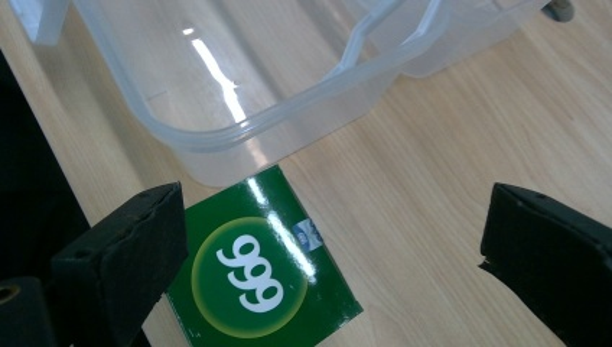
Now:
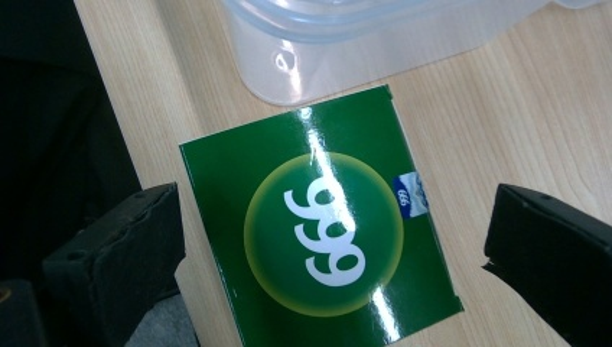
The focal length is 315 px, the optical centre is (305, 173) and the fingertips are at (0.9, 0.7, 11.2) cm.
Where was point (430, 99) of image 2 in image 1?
[338, 158]
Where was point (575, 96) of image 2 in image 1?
[446, 134]
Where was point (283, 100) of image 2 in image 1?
[220, 183]
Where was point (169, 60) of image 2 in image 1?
[128, 169]
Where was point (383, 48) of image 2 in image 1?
[292, 129]
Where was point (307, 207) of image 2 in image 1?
[234, 259]
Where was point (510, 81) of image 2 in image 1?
[395, 133]
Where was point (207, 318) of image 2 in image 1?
out of view
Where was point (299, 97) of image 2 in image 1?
[233, 178]
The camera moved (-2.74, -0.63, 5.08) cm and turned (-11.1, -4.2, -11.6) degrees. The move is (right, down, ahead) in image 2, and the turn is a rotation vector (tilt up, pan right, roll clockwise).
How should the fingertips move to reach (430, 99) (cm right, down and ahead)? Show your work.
In image 1: (338, 158)
Lens distortion: small
Without the rotation = (338, 158) rotated by (11.1, 4.2, 11.6) degrees = (371, 105)
Parallax in x = 371 - 430 = -59 px
Pixels from centre = 371 - 305 = 66 px
Depth = (focal length * move right - pixels from centre * move ahead) / parallax = (315 * (-2.74) - 66 * 5.08) / (-59) = (-863.1 - 335.28) / (-59) = -1198.38 / (-59) = 20.3 cm
Right of the camera = (x - centre x) * depth / focal length = (430 - 305) * 20.3 / 315 = 8.1 cm
Down from the camera = (y - centre y) * depth / focal length = (99 - 173) * 20.3 / 315 = -4.8 cm
From the fingertips = (right, down, depth) - fingertips = (8.1, -4.8, 20.3) - (0.9, 0.7, 11.2) = (7.2, -5.5, 9.1) cm
If I closed now, would that point be between the fingertips? no
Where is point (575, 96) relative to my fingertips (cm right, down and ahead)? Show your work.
In image 1: (446, 134)
Lens distortion: small
Without the rotation = (446, 134) rotated by (11.1, 4.2, 11.6) degrees = (492, 102)
Parallax in x = 492 - 575 = -83 px
Pixels from centre = 492 - 305 = 187 px
Depth = (focal length * move right - pixels from centre * move ahead) / parallax = (315 * (-2.74) - 187 * 5.08) / (-83) = (-863.1 - 949.96) / (-83) = -1813.06 / (-83) = 21.8 cm
Right of the camera: about 18.9 cm
Down from the camera: about -5.4 cm
From the fingertips = (right, down, depth) - fingertips = (18.9, -5.4, 21.8) - (0.9, 0.7, 11.2) = (18.0, -6.1, 10.6) cm
If I closed now, would that point be between the fingertips? no
